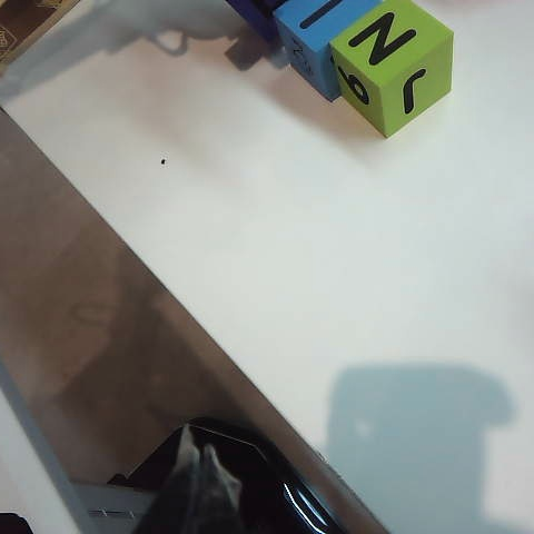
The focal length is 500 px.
Shift the hand to face the blue block at pixel [308, 22]: how much over and up or down, in cm?
Right by 4.2cm and up by 4.5cm.
In this picture, how far from the camera is the blue block at pixel [308, 22], in cm?
31.8cm.
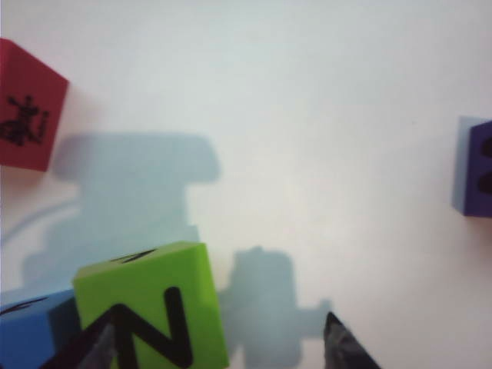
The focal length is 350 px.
In this picture, how far from the camera is the blue block at pixel [479, 173], in cm?
18.3cm.
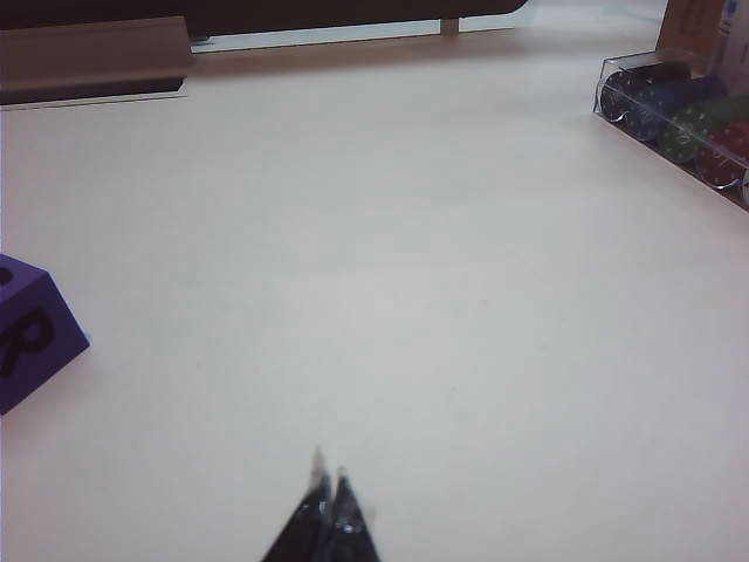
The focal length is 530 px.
In this picture, how far from the camera is the purple block, in cm?
25.5cm.
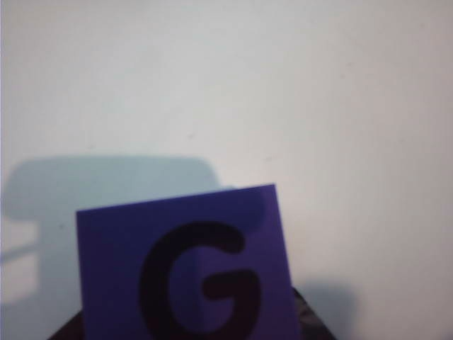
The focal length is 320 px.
In this picture, how far from the camera is the purple block, in cm?
7.1cm.
